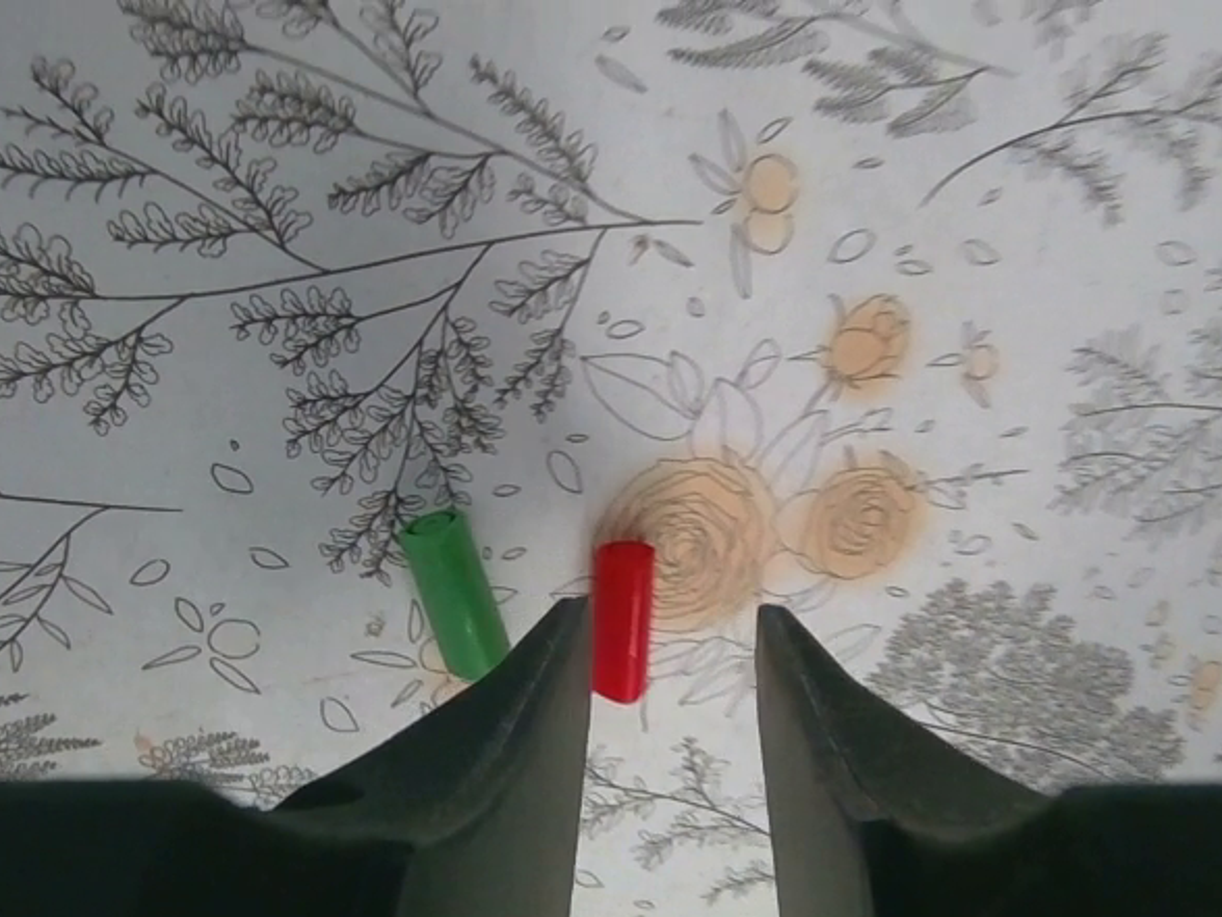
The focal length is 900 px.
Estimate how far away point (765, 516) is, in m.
0.187
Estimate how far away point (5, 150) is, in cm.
12.2
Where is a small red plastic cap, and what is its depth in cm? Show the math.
Location: (624, 560)
Endpoints: (617, 701), (624, 541)
Span in the image = sqrt((624 - 617)^2 + (701 - 541)^2) = 160 px
True span: about 3.2 cm
Depth = focal length * true span / span in the image = 900 * 3.2 / 160 = 18.0 cm
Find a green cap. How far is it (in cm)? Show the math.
Location: (458, 601)
Endpoints: (424, 606), (487, 584)
Span in the image = sqrt((487 - 424)^2 + (606 - 584)^2) = 67 px
True span: about 1.2 cm
Depth = focal length * true span / span in the image = 900 * 1.2 / 67 = 16.1 cm
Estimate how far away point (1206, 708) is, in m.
0.267
